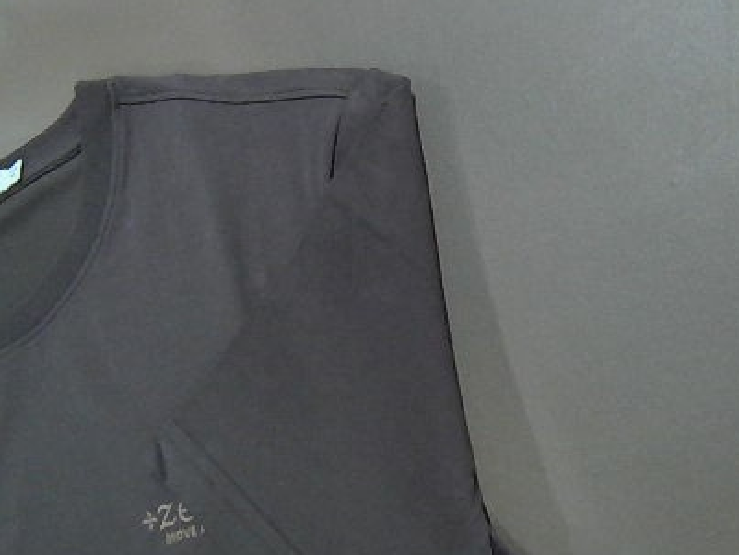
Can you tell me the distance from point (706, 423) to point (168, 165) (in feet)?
0.84

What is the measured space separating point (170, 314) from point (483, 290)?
143 mm

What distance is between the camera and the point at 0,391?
410 mm

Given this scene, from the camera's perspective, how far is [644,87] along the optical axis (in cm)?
30.5

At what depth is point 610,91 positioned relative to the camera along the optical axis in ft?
1.02

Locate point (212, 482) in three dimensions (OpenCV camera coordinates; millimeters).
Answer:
(-63, 83, 347)

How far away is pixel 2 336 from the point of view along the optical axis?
0.42m

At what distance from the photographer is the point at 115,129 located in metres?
0.41

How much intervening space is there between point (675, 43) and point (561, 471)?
15.7cm

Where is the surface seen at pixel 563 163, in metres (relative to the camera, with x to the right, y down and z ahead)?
(0.071, -0.042, 0.312)

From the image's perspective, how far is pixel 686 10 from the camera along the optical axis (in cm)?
30.4

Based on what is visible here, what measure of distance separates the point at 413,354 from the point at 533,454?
2.28 inches

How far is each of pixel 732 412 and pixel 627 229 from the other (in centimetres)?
7.1

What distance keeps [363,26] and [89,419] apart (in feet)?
0.69

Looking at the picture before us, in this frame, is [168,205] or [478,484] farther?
[168,205]

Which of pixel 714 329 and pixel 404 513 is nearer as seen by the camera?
pixel 714 329

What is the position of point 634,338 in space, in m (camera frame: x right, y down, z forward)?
(0.091, 0.021, 0.287)

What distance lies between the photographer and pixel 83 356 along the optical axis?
39.2 centimetres

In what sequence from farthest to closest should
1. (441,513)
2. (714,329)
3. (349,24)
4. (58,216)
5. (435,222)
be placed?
1. (58,216)
2. (349,24)
3. (435,222)
4. (441,513)
5. (714,329)

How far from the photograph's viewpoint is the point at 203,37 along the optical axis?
40.2 cm

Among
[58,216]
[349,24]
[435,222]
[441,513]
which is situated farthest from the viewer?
[58,216]

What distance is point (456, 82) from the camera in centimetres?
33.9

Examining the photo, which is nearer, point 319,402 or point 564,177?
point 564,177
